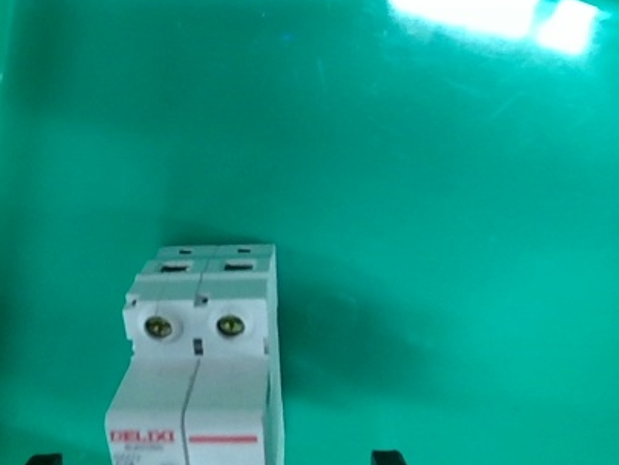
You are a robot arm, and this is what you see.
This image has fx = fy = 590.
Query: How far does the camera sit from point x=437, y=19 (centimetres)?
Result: 15.9 cm
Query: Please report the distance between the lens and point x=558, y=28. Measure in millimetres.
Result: 160 mm
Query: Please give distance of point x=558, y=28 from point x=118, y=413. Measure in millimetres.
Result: 145 mm
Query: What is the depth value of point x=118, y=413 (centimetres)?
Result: 12.9 cm
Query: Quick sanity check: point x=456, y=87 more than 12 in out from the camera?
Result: No
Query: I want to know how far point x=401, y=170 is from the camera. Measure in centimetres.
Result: 17.3 cm
